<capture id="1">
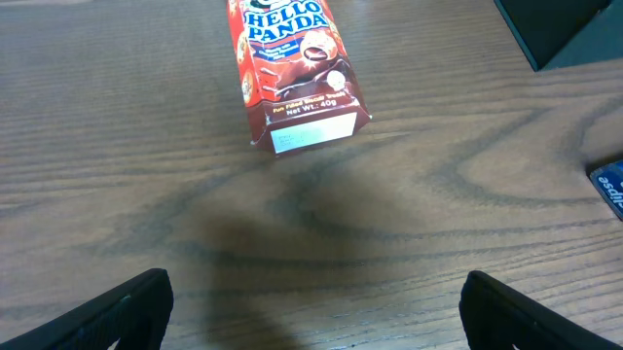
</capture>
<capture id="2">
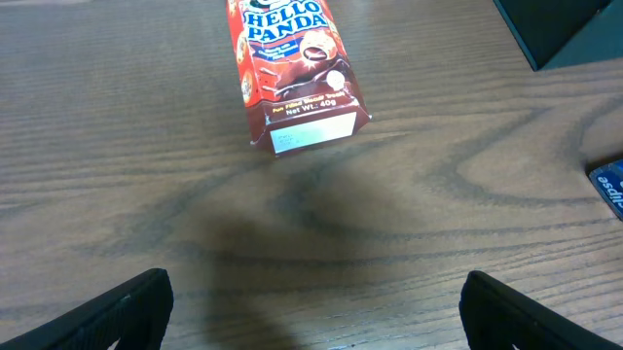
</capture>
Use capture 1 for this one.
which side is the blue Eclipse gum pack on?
right

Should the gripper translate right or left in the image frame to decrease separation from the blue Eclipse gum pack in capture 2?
right

